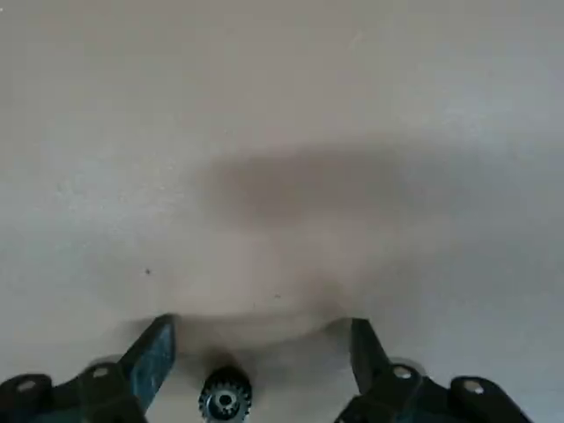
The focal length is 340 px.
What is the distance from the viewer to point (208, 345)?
0.492ft

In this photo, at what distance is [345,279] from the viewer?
0.486ft

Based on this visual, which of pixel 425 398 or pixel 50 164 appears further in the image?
pixel 50 164

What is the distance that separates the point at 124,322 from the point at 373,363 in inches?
4.17

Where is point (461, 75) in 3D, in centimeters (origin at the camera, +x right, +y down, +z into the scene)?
(7.5, -5.9, 14.2)

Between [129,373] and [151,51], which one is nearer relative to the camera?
[129,373]

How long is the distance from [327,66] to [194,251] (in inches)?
3.77

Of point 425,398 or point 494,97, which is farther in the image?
point 494,97

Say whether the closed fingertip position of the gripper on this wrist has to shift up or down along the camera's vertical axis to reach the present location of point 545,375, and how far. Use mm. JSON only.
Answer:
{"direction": "down", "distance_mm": 21}

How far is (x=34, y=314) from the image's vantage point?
148 millimetres

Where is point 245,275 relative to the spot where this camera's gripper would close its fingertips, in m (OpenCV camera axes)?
(-0.008, -0.025, -0.008)

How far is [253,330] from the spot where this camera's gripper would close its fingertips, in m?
0.008

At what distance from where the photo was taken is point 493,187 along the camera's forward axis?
0.146m

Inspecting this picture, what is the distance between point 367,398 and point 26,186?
154 millimetres

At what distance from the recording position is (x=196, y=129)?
143mm

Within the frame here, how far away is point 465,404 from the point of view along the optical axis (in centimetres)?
8.8

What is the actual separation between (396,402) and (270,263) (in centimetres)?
7.6

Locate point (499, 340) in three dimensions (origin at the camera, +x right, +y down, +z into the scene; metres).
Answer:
(0.096, 0.055, 0.151)

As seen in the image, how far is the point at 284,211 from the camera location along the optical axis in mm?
146

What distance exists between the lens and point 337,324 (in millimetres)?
150

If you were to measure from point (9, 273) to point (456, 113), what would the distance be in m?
0.203

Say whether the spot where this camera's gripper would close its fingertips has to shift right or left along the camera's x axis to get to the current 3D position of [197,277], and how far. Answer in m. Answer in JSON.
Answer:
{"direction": "left", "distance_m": 0.029}

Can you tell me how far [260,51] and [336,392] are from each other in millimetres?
151

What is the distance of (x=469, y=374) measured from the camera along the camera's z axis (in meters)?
0.154

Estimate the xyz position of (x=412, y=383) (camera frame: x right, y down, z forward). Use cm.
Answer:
(3.6, 4.6, 9.4)
